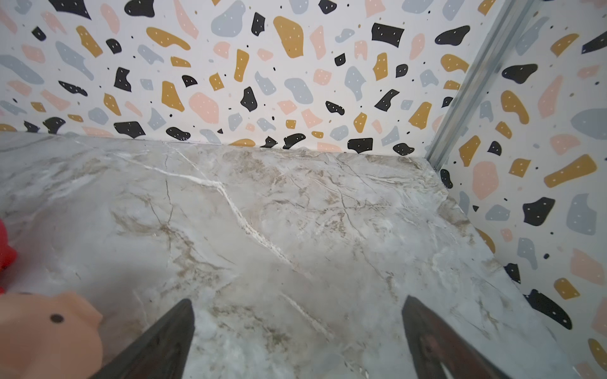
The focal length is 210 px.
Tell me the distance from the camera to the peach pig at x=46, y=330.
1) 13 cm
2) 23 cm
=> 1) 13 cm
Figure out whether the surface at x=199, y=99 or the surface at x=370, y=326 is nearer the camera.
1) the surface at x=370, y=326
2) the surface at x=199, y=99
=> 1) the surface at x=370, y=326
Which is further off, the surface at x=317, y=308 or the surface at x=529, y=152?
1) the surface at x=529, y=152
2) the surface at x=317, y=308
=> 1) the surface at x=529, y=152
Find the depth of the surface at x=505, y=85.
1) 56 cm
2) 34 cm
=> 2) 34 cm
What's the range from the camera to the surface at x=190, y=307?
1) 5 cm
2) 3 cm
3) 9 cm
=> 3) 9 cm
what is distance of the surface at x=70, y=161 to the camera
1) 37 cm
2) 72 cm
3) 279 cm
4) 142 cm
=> 1) 37 cm
